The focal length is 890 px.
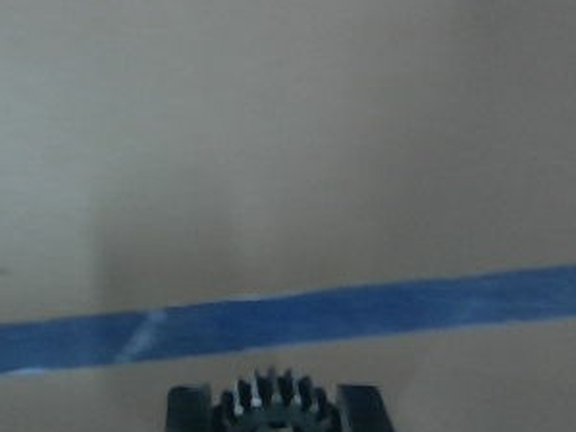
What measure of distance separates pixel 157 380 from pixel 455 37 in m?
0.084

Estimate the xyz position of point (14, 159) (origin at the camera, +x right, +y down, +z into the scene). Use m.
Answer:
(-0.050, -0.010, 0.159)

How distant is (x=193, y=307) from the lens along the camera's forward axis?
0.552ft

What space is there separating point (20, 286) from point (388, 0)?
85mm

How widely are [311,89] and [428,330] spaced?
0.165 feet

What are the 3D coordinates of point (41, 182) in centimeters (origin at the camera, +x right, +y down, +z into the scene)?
(-4.5, -0.6, 16.1)

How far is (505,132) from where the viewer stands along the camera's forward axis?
165mm

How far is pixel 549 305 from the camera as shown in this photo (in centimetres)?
17.3

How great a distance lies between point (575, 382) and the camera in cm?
17.7

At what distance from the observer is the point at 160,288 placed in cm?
16.7

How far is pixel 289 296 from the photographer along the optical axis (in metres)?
0.169

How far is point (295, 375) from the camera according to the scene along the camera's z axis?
173mm

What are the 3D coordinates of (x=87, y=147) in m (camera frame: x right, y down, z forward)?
(-0.036, -0.012, 0.160)

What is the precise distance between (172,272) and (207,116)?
3.0 cm

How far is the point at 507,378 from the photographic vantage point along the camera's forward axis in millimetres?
176

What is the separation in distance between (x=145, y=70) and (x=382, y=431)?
72mm

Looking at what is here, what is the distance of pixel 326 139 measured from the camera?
0.163 metres

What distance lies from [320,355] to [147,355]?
0.107 ft
